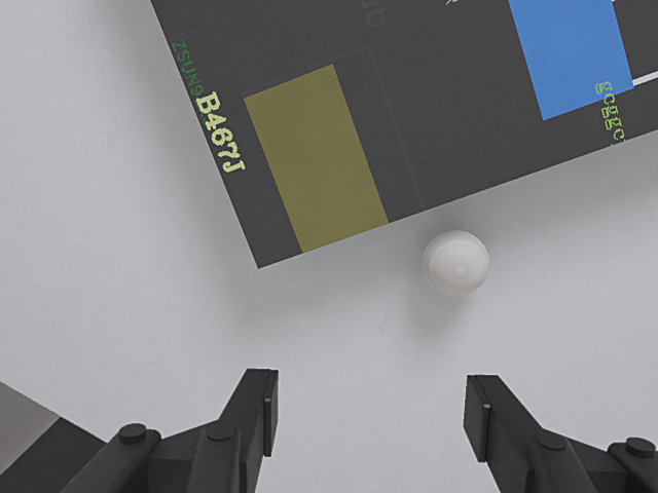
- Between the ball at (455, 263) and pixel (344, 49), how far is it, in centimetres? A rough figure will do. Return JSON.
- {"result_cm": 9}
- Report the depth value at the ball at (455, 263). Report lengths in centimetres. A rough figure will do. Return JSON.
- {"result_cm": 21}
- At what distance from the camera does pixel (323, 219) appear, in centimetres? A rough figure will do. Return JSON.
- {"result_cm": 21}
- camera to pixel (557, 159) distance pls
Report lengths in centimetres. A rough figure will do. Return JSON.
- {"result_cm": 20}
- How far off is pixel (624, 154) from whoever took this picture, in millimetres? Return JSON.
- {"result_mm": 228}
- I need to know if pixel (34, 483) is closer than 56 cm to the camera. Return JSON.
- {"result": false}
